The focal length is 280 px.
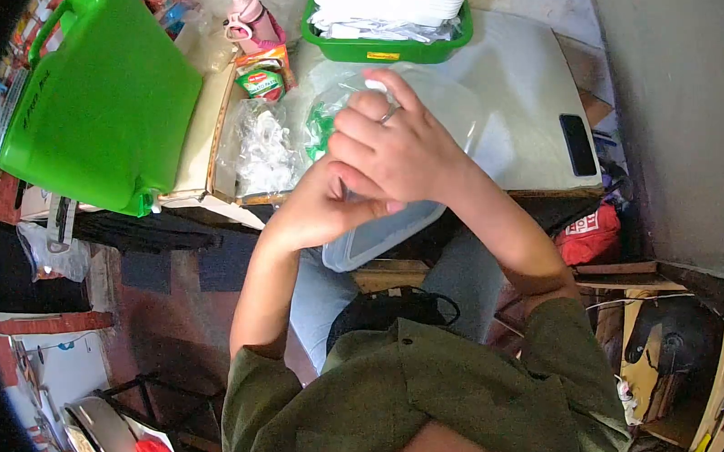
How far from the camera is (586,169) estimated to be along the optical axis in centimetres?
51.3

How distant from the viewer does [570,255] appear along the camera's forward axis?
107.6cm

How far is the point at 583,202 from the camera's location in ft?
1.958

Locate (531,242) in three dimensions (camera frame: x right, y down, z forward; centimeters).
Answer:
(18.0, 1.9, 25.8)

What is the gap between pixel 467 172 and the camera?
23.6 centimetres

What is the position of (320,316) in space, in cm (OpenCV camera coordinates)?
(-9.3, 19.4, 57.8)

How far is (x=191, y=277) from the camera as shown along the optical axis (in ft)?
4.120

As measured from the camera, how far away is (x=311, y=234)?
23.2 centimetres

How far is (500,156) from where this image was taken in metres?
0.560

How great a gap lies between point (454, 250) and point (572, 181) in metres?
0.347

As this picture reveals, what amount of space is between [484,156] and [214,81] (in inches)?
24.53

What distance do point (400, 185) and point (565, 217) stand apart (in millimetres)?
715

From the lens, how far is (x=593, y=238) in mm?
973

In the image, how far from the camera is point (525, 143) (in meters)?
0.552

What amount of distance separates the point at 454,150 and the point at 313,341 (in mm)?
501

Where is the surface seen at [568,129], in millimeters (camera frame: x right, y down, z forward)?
(516, -246, 530)
